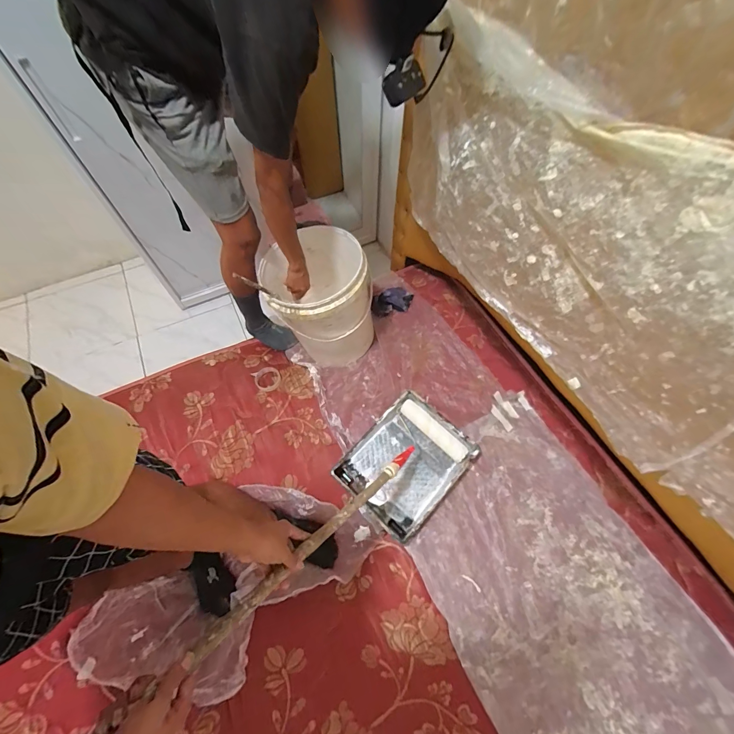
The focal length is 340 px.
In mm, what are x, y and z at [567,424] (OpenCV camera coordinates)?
(630, 182, 1072)

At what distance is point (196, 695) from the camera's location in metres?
0.76

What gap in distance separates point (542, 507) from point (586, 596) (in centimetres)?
21.2

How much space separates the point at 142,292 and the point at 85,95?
3.211ft

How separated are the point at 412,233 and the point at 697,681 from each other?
4.576ft

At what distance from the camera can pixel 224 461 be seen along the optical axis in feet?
3.45

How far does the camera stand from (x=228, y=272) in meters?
1.00

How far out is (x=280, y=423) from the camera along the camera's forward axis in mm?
1108

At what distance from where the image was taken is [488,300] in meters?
0.84

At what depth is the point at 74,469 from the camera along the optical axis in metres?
0.27

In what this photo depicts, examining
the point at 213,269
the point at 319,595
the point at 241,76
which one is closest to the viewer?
the point at 241,76

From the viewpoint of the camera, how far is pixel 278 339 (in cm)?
125.6

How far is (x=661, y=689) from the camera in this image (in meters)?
0.76

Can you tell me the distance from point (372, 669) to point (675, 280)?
1008 millimetres

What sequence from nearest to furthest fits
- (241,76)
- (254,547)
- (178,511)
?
(178,511), (254,547), (241,76)

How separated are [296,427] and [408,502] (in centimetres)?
41.6

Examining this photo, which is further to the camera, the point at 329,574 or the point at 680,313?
the point at 329,574

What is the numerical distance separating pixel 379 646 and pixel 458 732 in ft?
0.74

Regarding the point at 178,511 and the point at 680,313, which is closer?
the point at 178,511

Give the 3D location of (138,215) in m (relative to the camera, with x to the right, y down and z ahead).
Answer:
(-0.883, -0.585, 1.319)

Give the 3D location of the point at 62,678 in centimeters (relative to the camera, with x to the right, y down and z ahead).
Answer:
(-70.3, 72.0, 78.8)

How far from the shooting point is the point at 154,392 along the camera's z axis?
1.11 metres

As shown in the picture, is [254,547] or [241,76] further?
[241,76]
